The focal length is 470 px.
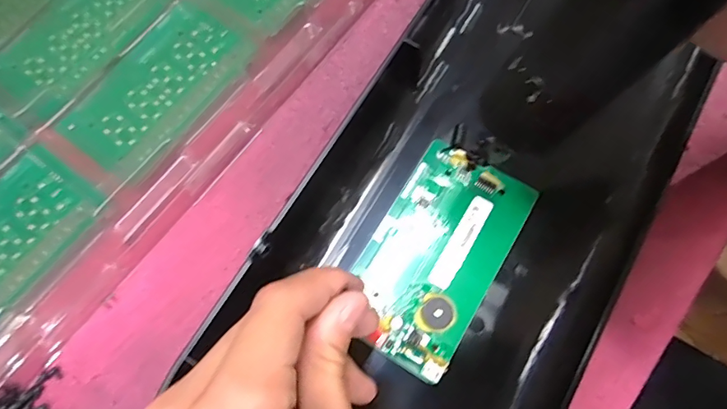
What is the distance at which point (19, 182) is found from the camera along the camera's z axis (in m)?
0.246

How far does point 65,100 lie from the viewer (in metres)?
0.264

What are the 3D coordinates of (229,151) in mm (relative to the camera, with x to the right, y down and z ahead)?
(-73, -29, 257)

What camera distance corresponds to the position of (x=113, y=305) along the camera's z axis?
235 mm

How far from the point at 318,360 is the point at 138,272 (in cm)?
13.0

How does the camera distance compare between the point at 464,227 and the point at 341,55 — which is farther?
the point at 341,55

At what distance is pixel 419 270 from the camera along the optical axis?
0.745 ft

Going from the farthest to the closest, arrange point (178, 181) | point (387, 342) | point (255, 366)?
point (178, 181) → point (387, 342) → point (255, 366)

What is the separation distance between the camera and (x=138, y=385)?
0.735 ft

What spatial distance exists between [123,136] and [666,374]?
0.468m

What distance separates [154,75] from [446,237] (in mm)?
185

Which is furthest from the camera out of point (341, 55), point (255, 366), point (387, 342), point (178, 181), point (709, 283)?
point (709, 283)

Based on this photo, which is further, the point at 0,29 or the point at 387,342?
the point at 0,29

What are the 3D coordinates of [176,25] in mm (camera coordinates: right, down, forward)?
(-109, -104, 274)

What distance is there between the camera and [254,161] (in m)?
0.257

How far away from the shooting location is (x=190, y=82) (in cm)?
26.3

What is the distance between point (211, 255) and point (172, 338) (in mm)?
45

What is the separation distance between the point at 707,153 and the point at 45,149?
353 mm

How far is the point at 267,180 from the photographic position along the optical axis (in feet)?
0.836

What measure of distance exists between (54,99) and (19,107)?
2.0 centimetres

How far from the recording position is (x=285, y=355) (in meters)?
0.136

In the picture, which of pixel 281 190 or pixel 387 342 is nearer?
pixel 387 342

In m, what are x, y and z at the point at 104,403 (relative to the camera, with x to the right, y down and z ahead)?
(-0.122, 0.094, 0.221)
